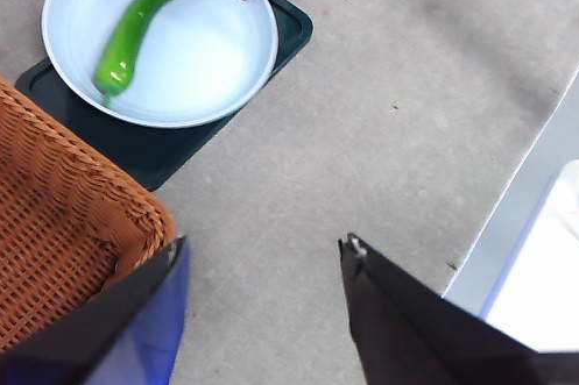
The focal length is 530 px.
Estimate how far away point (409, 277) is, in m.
0.105
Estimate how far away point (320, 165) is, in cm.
48.3
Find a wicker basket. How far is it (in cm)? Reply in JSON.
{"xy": [14, 220], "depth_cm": 40.9}
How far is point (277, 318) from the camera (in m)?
0.412
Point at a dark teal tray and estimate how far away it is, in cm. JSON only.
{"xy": [150, 154], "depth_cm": 46.1}
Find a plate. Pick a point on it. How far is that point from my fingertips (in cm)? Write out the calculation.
Where the fingertips would meet: pixel (267, 253), depth ≈ 13.3 cm
Plate: pixel (207, 52), depth ≈ 52.1 cm
Ahead = object depth - fingertip depth = 52.1 - 13.3 = 38.8 cm
Right of the fingertips ≈ -5.9 cm
Down from the fingertips ≈ -11.9 cm
Total distance = √(ahead² + right² + down²) = √(38.8² + (-5.9)² + (-11.9)²) = 41.0 cm
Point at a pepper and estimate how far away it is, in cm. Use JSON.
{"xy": [114, 70], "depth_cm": 47.4}
